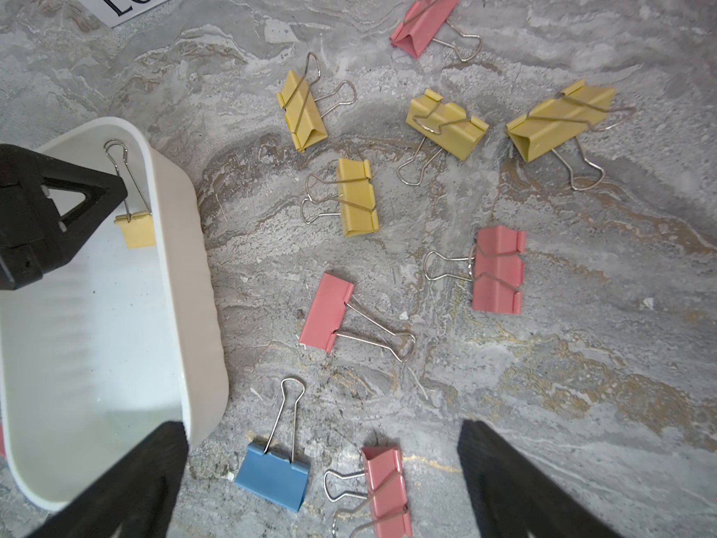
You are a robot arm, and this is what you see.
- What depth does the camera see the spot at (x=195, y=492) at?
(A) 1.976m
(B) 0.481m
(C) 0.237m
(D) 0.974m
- C
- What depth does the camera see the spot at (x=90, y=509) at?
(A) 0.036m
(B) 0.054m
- B
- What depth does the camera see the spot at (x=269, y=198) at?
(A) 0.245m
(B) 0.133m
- A
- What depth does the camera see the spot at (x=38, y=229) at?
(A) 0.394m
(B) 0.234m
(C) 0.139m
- C
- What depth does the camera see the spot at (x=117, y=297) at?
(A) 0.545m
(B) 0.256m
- B
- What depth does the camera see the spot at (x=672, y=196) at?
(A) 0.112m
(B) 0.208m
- B
